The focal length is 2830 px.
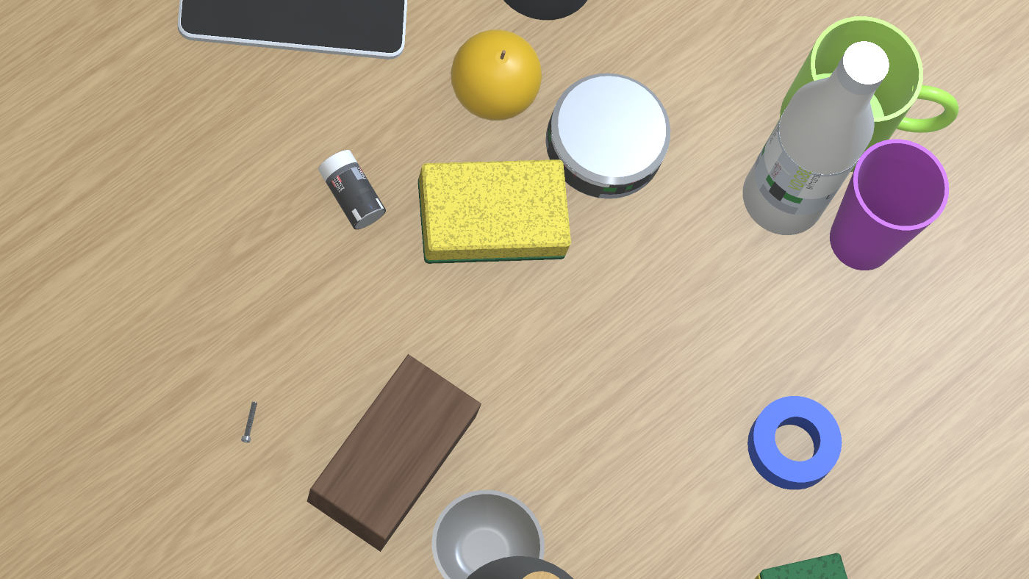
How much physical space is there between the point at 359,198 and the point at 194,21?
0.179m

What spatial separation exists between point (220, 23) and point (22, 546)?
1.312ft

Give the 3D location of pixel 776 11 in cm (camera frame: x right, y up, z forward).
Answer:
(19.2, 20.4, 207.4)

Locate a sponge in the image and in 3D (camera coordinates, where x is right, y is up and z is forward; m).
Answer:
(494, 211), at (-0.014, 0.054, 1.958)

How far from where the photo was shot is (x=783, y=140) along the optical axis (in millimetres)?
1906

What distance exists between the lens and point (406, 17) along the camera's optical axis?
2023 mm

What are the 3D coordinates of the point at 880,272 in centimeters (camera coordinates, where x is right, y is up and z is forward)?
(26.1, 1.2, 201.5)

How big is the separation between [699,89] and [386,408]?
13.66 inches

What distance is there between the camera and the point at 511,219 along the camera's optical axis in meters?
1.958

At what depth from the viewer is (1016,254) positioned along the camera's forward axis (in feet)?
6.675

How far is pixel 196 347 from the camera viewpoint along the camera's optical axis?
1.925 metres

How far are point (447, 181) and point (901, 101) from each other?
32.9cm

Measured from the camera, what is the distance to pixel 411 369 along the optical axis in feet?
6.252

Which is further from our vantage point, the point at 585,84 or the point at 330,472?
the point at 585,84

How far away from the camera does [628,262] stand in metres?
1.990

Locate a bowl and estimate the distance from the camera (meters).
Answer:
[483,533], 1.904 meters

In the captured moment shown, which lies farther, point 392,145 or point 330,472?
point 392,145

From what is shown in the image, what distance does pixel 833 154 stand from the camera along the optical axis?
1.881m
